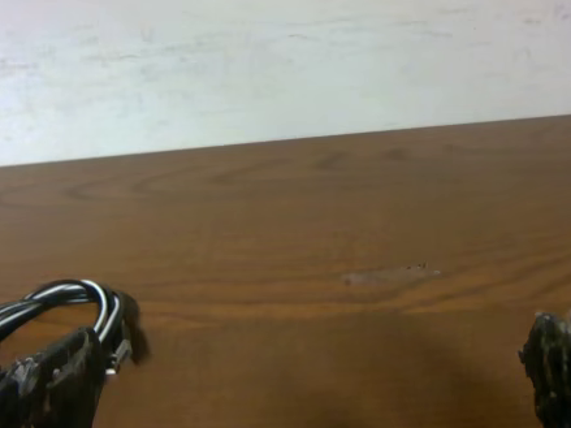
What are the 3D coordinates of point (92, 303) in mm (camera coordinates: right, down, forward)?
(-166, 78, 371)

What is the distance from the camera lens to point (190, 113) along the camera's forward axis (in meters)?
0.61

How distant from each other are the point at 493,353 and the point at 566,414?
0.22 metres

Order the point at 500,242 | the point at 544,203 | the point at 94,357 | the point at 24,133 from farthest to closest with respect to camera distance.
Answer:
1. the point at 24,133
2. the point at 544,203
3. the point at 500,242
4. the point at 94,357

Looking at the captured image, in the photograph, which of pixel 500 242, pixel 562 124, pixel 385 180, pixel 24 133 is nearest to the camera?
pixel 500 242

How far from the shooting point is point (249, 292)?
14.16 inches

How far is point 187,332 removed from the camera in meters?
0.33

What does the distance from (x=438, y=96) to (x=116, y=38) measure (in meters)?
0.44

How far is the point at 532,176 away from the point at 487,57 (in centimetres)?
18.5

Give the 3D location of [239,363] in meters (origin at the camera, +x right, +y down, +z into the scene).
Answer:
(-0.032, 0.106, 0.300)

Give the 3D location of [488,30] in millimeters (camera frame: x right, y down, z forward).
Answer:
(259, -234, 524)

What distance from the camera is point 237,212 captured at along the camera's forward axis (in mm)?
469

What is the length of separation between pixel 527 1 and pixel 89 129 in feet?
2.02

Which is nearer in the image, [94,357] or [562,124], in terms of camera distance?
[94,357]

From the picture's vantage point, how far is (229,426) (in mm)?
262

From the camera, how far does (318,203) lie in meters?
0.46

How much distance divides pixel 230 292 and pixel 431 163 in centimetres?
29.8

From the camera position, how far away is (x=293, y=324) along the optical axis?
1.062 ft

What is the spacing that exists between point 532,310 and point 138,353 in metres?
0.29

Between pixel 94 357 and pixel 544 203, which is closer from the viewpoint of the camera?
pixel 94 357

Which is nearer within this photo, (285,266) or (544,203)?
(285,266)

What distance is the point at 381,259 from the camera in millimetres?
373

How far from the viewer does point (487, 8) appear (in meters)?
0.51
